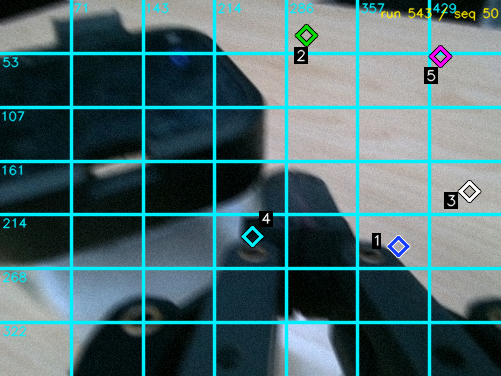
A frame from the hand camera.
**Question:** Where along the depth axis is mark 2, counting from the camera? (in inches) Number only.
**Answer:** 13.4

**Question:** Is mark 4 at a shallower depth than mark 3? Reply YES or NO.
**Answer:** YES

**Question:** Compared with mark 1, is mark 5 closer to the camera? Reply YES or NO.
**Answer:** NO

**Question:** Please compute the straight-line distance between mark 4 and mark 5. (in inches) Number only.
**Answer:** 11.6

